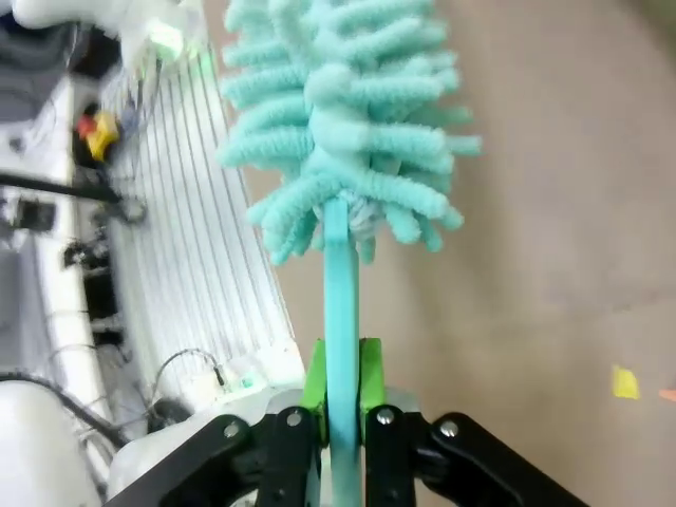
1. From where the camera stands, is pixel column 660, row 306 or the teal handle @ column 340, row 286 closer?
The teal handle @ column 340, row 286
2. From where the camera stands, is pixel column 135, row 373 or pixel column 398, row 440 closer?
Pixel column 398, row 440
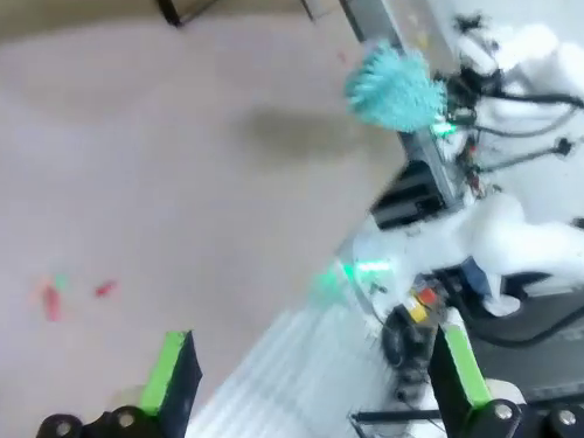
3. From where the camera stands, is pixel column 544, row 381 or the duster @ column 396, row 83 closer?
The duster @ column 396, row 83
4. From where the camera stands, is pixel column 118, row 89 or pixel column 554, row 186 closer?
Pixel column 118, row 89
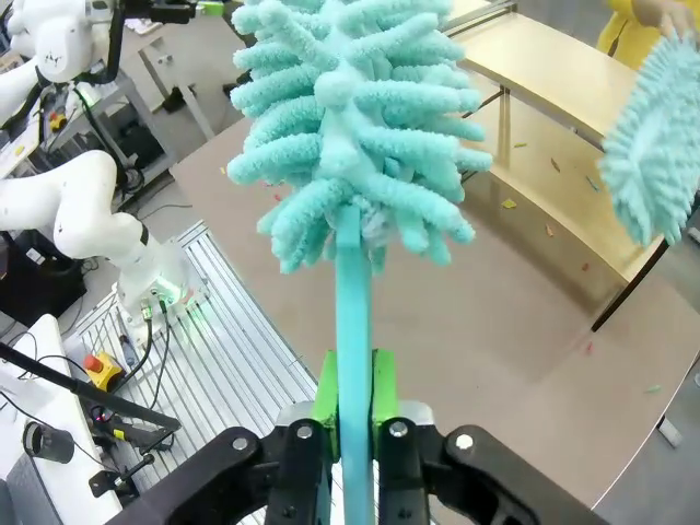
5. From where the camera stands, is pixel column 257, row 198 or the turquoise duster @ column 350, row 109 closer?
The turquoise duster @ column 350, row 109
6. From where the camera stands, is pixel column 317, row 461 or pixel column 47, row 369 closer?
Pixel column 317, row 461
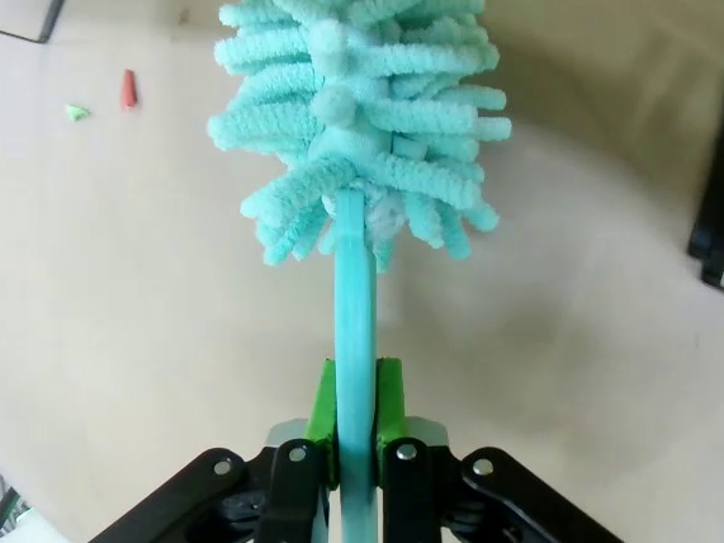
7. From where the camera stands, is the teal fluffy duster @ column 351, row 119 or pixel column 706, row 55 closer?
The teal fluffy duster @ column 351, row 119
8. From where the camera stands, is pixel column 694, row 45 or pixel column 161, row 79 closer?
Pixel column 694, row 45
